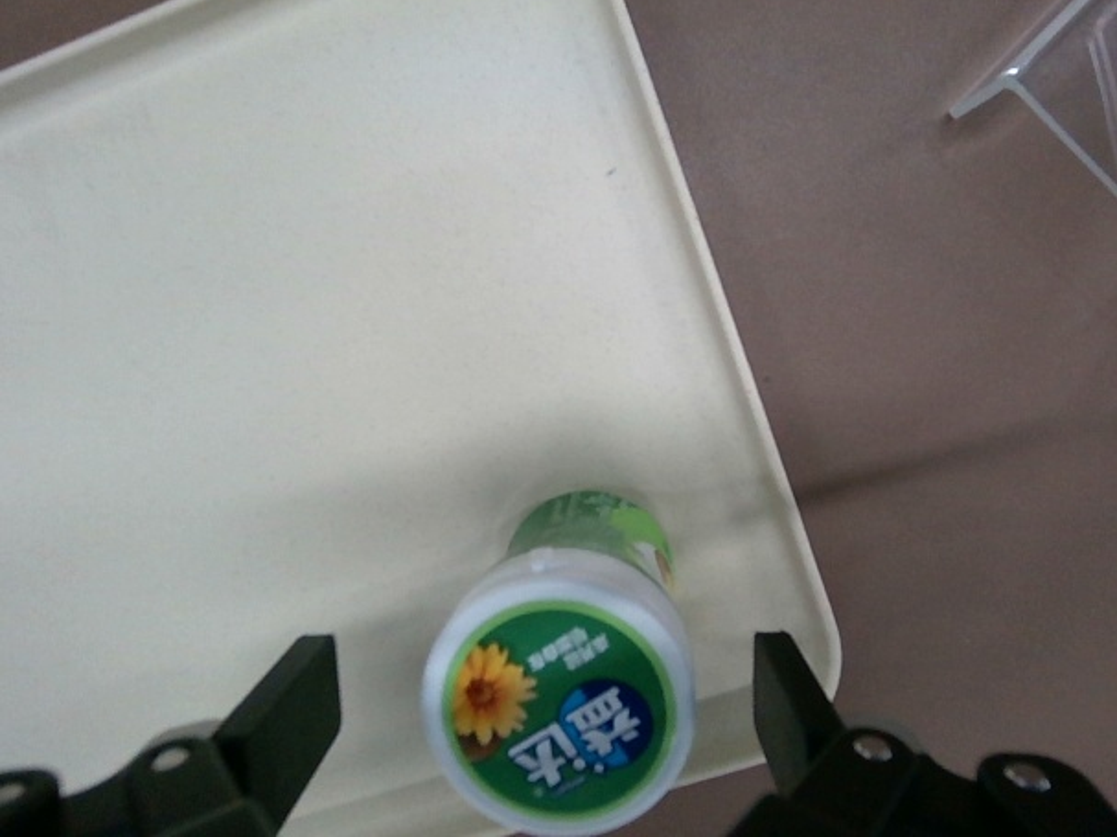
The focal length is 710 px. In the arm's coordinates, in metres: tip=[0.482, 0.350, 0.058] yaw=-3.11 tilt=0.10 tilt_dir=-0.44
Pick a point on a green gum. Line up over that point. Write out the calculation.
Green gum: pixel (562, 679)
Spot straight below the gripper: (552, 640)
Gap right in the image ≈ 0.005 m
Gap up in the image ≈ -0.002 m
Image right, in the arm's axes = (cos(yaw), sin(yaw)) = (cos(-3.11), sin(-3.11)) = (-1.000, -0.032)
Image up, in the arm's axes = (-sin(yaw), cos(yaw)) = (0.032, -1.000)
Move = gap right * image right + gap up * image up = 0.005 * (-1.000, -0.032) + (-0.002) * (0.032, -1.000) = (-0.005, 0.002) m
Goal = tip + move = (0.482, 0.350) + (-0.005, 0.002) = (0.477, 0.352) m
Distance to move = sqrt((-0.005)^2 + 0.002^2) = 0.005 m
Lined up to begin with (within 0.02 m)? 0.005 < 0.02, so yes
